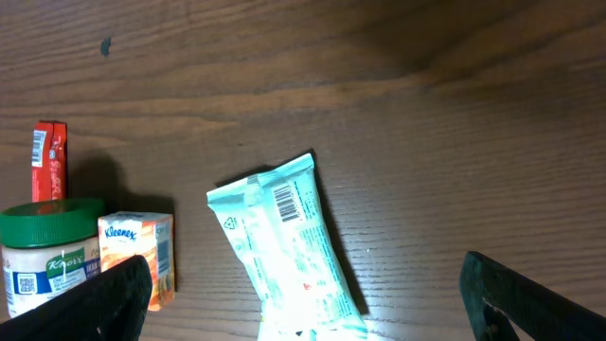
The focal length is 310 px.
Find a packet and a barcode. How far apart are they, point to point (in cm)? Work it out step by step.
Packet: at (49, 176), depth ≈ 27.2 cm
Barcode: at (282, 193), depth ≈ 21.4 cm
Gap in the image plane ≈ 21.2 cm
Depth gap = 27.2 - 21.4 = 5.8 cm
Total distance = √(gap in the image plane² + depth gap²) = √(21.2² + 5.8²) = 22.0 cm
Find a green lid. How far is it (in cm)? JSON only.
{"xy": [51, 223], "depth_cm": 22.3}
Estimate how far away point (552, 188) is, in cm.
18.9
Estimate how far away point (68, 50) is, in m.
0.265
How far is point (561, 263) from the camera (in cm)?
19.2
